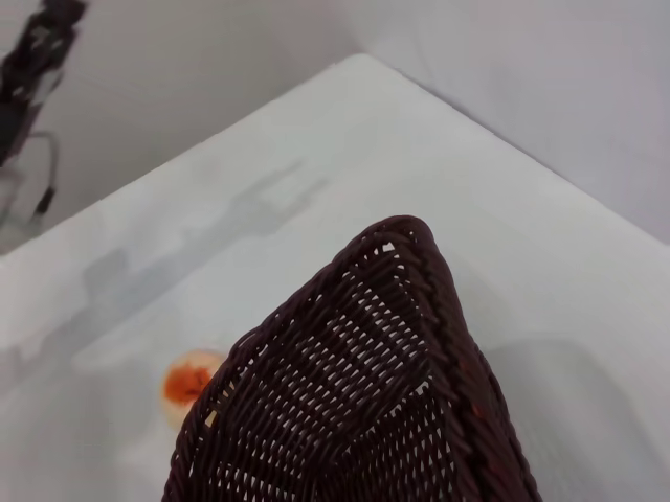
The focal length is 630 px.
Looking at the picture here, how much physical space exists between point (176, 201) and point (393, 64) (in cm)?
28.2

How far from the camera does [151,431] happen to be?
478 millimetres

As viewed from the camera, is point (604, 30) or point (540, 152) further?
point (540, 152)

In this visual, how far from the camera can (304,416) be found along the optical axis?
40.7 cm

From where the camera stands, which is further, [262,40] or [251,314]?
[262,40]

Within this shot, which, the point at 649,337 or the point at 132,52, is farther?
the point at 132,52

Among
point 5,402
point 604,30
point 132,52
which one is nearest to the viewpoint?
point 604,30

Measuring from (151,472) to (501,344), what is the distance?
0.867 ft

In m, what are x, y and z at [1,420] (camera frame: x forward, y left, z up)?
(0.529, 0.282, -0.140)

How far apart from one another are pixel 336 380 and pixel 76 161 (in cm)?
58.7

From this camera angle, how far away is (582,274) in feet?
1.542

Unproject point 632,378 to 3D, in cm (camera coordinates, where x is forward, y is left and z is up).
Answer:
(40.5, -18.4, -8.0)

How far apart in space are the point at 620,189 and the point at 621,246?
0.042 meters

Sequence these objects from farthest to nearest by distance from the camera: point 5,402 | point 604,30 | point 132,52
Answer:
point 132,52
point 5,402
point 604,30

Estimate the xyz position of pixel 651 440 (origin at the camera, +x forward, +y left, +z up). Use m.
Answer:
(0.377, -0.182, -0.111)

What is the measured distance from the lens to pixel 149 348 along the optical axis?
1.776 feet

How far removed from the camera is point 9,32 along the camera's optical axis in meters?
0.606

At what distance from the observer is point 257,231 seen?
1.999ft

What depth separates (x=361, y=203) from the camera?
23.18 inches

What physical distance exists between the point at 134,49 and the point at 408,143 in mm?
384

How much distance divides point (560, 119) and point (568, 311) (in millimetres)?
151

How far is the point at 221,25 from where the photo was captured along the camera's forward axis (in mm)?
832

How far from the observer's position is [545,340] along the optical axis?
442mm
